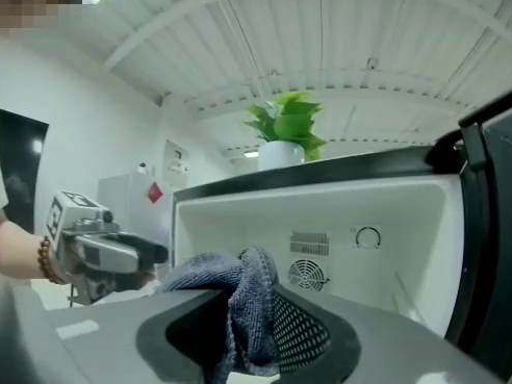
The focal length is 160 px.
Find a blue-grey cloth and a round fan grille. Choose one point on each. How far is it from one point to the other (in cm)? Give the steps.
Blue-grey cloth: pixel (240, 302), depth ≈ 8.3 cm
Round fan grille: pixel (307, 273), depth ≈ 31.4 cm
Difference across the image ≈ 15.4 cm
Depth difference = 31.4 - 8.3 = 23.1 cm
Total distance = sqrt(difference across the image^2 + depth difference^2) = sqrt(15.4^2 + 23.1^2) = 27.8 cm
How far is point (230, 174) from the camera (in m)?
3.639
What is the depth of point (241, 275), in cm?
9.1
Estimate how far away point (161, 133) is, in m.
1.827
